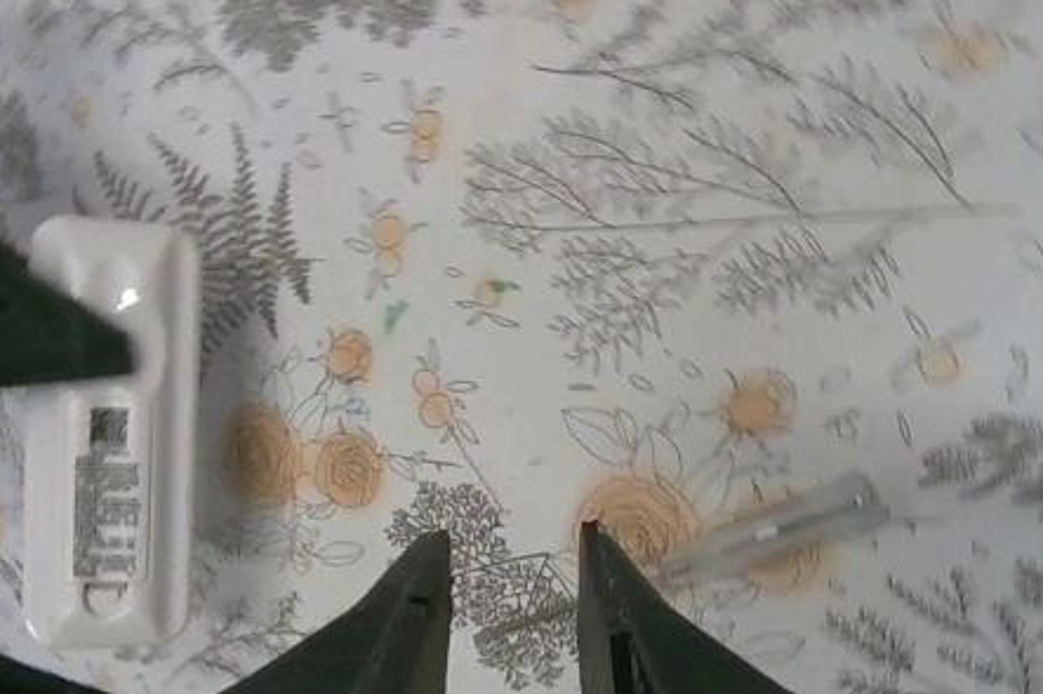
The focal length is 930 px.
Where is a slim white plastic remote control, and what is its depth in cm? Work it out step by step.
Location: (107, 441)
Edges: (104, 646), (117, 223)
Apparent size = √((117 − 104)² + (646 − 223)²) = 423 px
Actual size ≈ 12.8 cm
Distance from the camera = focal length × actual size ÷ apparent size = 930 × 12.8 ÷ 423 = 28.1 cm
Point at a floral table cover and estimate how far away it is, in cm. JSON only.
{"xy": [646, 198], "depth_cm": 26.3}
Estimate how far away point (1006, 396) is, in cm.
22.8
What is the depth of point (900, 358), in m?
0.238
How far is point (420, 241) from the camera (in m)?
0.299
